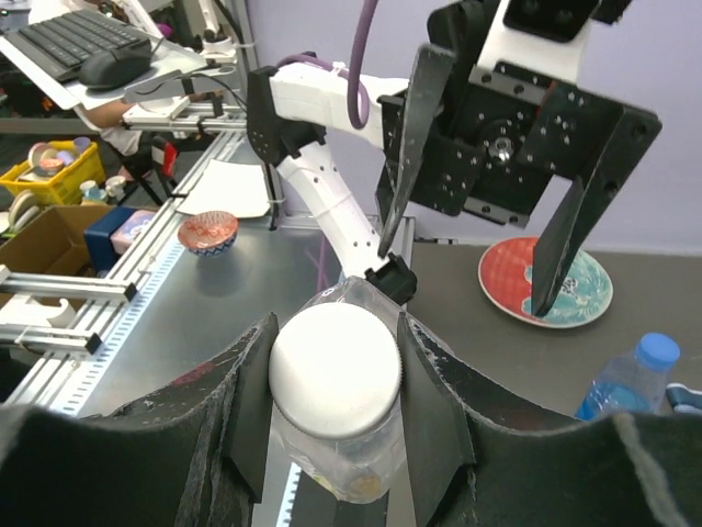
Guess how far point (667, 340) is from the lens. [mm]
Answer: 403mm
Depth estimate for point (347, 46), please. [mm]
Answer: 702mm
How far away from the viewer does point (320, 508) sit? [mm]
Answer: 519mm
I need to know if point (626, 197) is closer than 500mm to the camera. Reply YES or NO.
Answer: NO
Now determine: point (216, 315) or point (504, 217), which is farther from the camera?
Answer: point (216, 315)
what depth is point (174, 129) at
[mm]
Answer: 1323mm
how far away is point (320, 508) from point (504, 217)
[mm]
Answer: 421mm
